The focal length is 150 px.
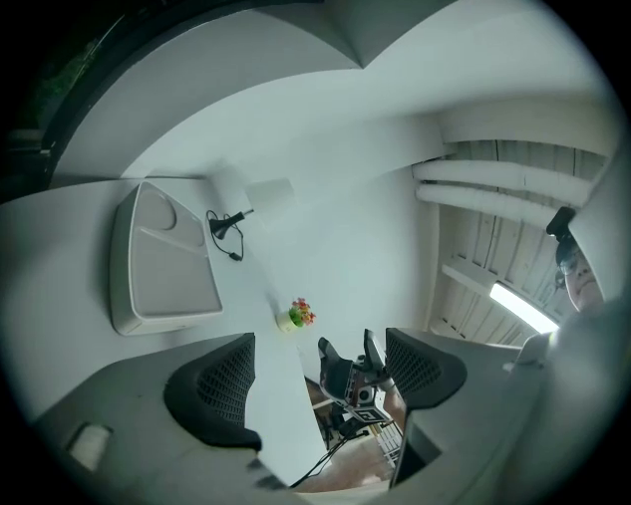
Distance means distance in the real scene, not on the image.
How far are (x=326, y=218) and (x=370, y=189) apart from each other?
1.531 ft

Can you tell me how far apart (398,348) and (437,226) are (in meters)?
2.011

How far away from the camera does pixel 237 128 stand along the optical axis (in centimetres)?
38.4

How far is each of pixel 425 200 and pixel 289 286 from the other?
1574 mm

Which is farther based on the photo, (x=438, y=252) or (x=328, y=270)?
(x=438, y=252)

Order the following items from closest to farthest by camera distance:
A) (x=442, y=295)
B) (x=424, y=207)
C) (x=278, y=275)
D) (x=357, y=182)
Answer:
(x=357, y=182)
(x=278, y=275)
(x=424, y=207)
(x=442, y=295)

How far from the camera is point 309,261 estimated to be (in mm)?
1232

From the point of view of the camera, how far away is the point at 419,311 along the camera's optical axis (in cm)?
204.6

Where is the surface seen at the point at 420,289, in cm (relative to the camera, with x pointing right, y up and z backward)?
(147.2, -52.1, -183.2)

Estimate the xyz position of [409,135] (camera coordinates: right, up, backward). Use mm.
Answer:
(735, 925, -893)

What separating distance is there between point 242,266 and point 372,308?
4.854 feet

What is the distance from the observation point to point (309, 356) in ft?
5.233

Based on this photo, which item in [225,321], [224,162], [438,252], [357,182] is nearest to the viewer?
[225,321]

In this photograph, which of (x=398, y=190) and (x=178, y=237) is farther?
(x=398, y=190)

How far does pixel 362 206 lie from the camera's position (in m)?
1.211

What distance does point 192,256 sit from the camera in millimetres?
298

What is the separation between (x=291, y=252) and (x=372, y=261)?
31.33 inches

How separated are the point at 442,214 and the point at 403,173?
2.383ft

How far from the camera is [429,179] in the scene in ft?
3.638

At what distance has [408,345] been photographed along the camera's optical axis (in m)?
0.061

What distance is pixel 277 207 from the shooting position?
55.5cm

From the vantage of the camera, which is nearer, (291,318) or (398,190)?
(291,318)

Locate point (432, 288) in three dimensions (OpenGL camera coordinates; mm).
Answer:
(1786, -551, -1929)
